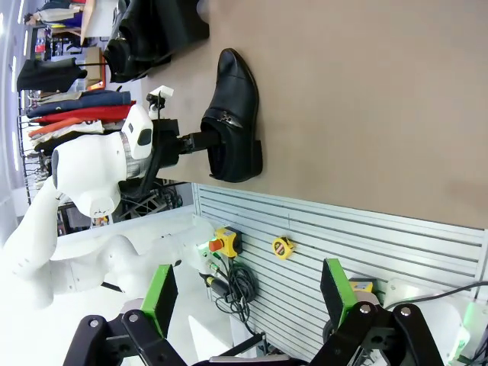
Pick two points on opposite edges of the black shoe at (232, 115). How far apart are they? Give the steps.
True span ≈ 10.2 cm
Edge pixels: (204, 117), (256, 114)
Apparent span = √((256 − 204)² + (117 − 114)²) = 52 px
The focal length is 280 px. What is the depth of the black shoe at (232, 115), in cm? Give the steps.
Depth = focal length × true span ÷ apparent span = 280 × 10.2 ÷ 52 = 54.9 cm
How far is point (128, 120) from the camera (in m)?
0.45
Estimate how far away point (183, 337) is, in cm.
139.4
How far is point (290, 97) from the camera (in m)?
0.46
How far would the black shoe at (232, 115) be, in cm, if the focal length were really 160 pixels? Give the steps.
Depth = focal length × true span ÷ apparent span = 160 × 10.2 ÷ 52 = 31.4 cm
